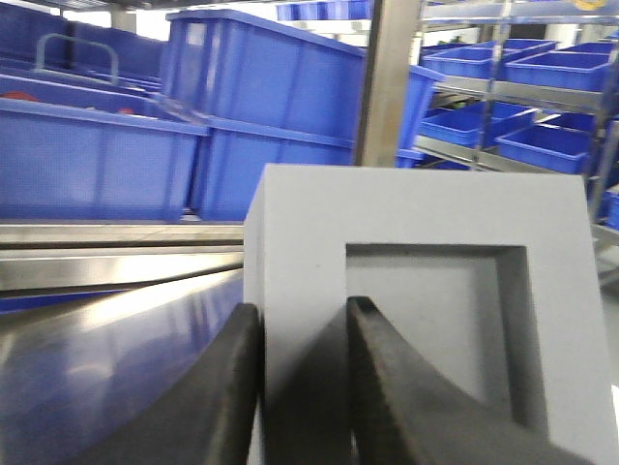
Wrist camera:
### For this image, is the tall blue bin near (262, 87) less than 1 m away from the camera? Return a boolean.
True

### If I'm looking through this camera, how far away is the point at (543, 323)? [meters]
Roughly 0.121 m.

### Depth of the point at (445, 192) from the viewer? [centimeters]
Roughly 12.2 cm.

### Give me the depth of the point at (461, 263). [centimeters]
Roughly 13.2 cm.

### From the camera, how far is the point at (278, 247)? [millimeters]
Roughly 112 mm.

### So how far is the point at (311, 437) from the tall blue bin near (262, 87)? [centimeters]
Roughly 70.9 cm.

